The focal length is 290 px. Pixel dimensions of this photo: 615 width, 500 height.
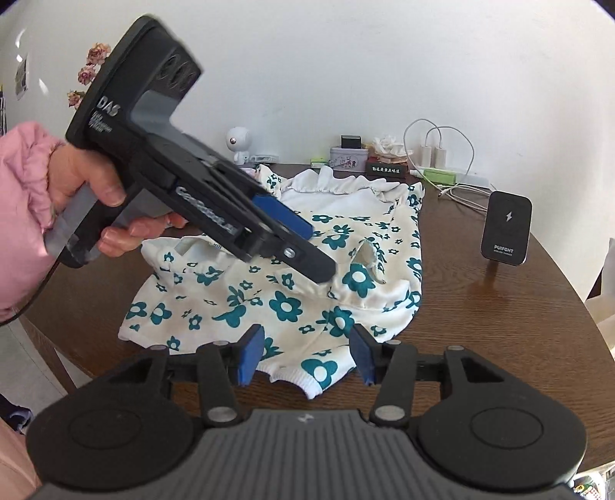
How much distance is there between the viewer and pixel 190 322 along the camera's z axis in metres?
0.231

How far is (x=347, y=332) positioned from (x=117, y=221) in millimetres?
188

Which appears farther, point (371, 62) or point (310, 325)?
point (371, 62)

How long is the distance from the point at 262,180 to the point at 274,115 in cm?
42.6

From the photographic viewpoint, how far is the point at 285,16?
620mm

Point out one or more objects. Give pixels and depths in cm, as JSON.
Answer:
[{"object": "phone stand", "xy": [507, 231], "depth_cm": 28.2}, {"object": "garment", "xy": [285, 304], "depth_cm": 25.4}]

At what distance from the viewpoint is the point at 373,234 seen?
387 millimetres

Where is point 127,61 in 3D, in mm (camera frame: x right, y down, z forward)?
(-89, -98, 92)

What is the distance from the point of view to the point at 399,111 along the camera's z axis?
2.259 feet

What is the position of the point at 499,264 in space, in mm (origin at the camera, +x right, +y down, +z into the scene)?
(262, 3, 333)

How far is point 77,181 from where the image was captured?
0.132 m

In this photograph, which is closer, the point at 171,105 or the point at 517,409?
the point at 517,409

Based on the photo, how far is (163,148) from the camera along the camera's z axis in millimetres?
114

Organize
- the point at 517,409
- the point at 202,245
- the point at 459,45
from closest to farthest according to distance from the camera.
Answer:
the point at 517,409 → the point at 202,245 → the point at 459,45

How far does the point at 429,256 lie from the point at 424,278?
5.6 centimetres

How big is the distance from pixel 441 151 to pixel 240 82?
2.131 feet

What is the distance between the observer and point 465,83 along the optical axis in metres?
0.580

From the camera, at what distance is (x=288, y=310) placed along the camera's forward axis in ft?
0.821
